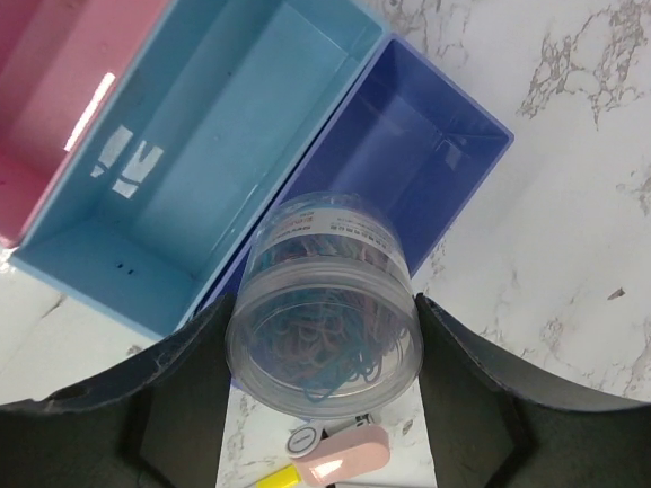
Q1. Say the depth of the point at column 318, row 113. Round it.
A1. 8 inches

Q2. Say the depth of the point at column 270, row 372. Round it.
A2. 5 inches

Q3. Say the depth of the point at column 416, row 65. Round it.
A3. 7 inches

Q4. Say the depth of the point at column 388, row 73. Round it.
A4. 9 inches

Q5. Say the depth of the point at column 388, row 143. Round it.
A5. 10 inches

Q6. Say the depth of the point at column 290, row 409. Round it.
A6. 5 inches

